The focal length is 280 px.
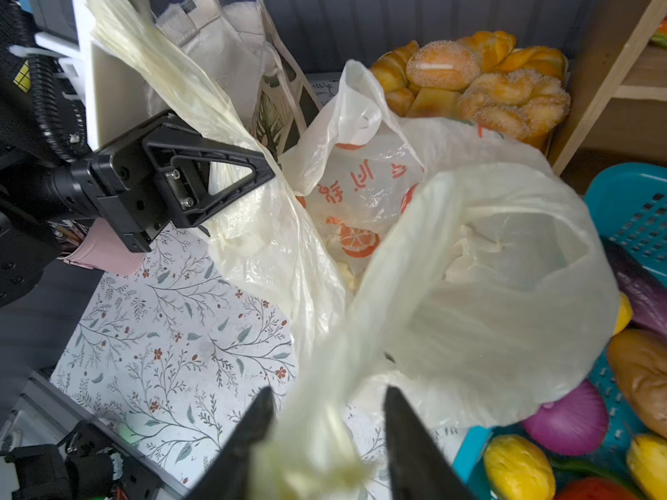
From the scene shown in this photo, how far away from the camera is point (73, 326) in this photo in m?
0.629

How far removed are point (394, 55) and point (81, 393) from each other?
2.647 ft

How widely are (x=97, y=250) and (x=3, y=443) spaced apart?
39.3 centimetres

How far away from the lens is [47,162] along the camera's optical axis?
173 millimetres

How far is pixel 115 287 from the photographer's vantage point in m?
0.586

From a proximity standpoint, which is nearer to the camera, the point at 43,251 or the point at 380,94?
the point at 380,94

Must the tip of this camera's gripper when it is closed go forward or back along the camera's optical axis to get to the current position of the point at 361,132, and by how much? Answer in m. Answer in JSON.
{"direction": "forward", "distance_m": 0.094}

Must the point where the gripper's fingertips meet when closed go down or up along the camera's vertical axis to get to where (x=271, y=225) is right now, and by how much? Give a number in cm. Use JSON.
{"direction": "up", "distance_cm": 6.7}

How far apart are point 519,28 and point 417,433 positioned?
58.8 cm

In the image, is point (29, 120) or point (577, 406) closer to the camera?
point (29, 120)

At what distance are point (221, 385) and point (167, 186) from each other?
13.75 inches

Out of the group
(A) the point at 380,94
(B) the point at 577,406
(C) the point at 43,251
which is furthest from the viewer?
(B) the point at 577,406

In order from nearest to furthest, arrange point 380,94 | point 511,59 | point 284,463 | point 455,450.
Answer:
point 284,463 → point 380,94 → point 455,450 → point 511,59

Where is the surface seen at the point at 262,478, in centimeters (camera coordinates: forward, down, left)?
(6.4, 4.8, 1.6)

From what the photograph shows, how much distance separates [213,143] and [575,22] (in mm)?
550

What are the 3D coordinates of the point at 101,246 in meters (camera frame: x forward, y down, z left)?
(0.507, -0.007, 0.424)

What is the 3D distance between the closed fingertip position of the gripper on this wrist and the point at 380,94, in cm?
16.7

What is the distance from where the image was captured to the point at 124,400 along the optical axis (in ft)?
1.601

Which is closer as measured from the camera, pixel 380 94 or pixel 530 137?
pixel 380 94

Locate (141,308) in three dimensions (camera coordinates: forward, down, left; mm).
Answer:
(544, 106, 374)

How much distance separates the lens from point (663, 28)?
0.677 feet

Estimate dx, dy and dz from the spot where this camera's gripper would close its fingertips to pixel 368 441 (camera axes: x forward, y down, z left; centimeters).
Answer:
(25.7, 17.4, -4.5)

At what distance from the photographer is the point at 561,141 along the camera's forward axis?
31.2cm

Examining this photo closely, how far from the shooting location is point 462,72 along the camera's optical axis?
1.313ft

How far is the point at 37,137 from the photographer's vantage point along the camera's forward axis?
0.168 m

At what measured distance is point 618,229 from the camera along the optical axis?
1.029ft

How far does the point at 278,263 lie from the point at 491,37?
0.486 meters
